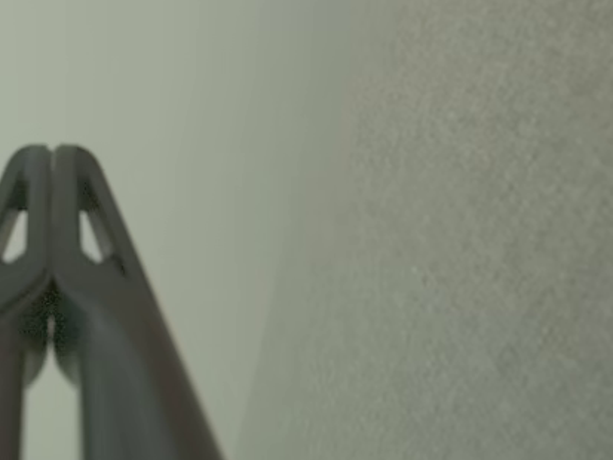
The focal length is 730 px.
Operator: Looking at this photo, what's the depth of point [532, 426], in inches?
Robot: The camera is 9.9 in from point [532, 426].
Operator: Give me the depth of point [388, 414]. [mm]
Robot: It's about 346 mm away.
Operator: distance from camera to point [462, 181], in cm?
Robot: Estimated at 28.3 cm.
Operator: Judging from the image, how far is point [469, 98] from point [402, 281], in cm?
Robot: Around 8.6 cm.
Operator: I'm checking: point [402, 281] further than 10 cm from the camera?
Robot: yes
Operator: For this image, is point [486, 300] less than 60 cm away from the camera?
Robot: yes
